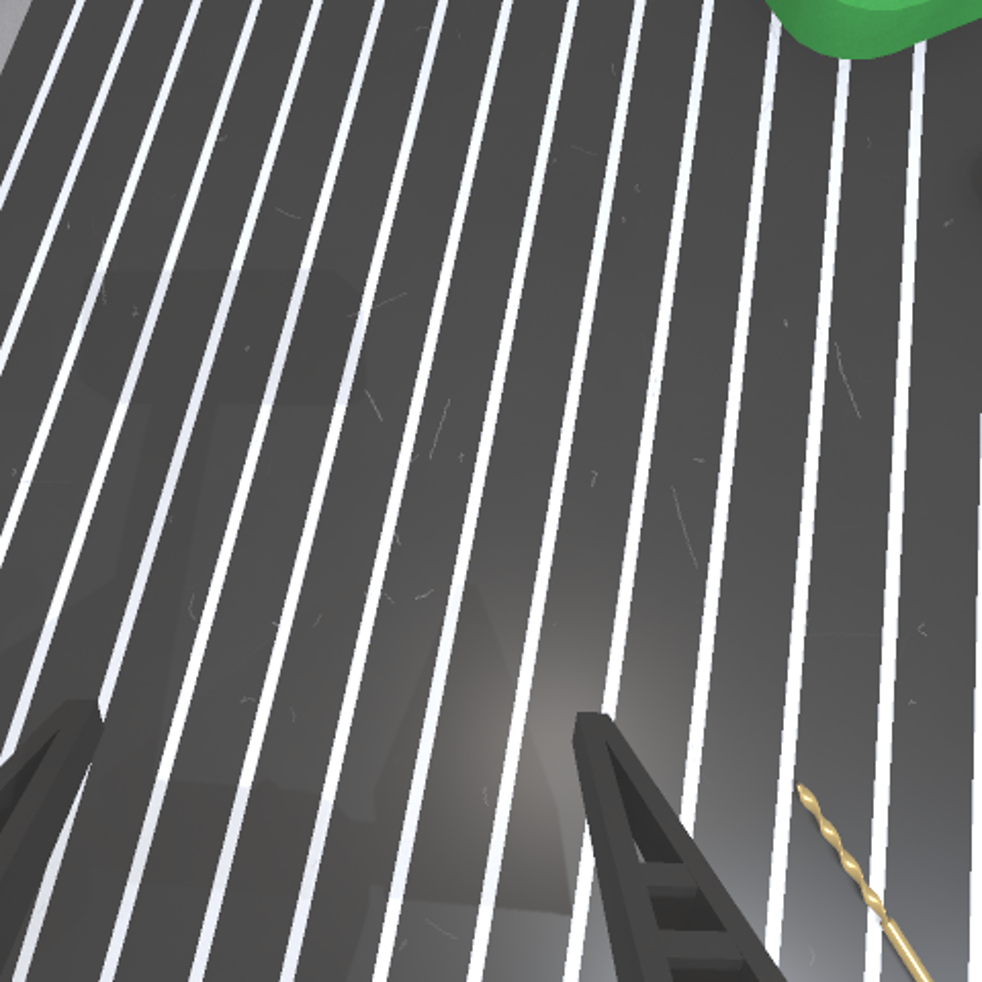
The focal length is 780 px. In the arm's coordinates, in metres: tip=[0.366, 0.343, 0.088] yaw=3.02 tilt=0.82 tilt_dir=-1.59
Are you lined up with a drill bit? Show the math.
Drill bit: pixel (866, 890)
Spot straight below the gripper: (395, 721)
Error right in the picture ≈ 0.107 m
Error up in the picture ≈ -0.033 m
Picture right, in the arm's axes = (cos(yaw), sin(yaw)) = (cos(3.02), sin(3.02)) = (-0.993, 0.121)
Picture up, in the arm's axes = (-sin(yaw), cos(yaw)) = (-0.121, -0.993)
Move = error right · picture right + error up · picture up = 0.107 · (-0.993, 0.121) + (-0.033) · (-0.121, -0.993) = (-0.102, 0.046) m
New position = tip + move = (0.366, 0.343) + (-0.102, 0.046) = (0.264, 0.389) m
Distance to move = √((-0.102)² + 0.046²) = 0.112 m
Lined up (within 0.02 m)? 0.112 ≥ 0.02, so no
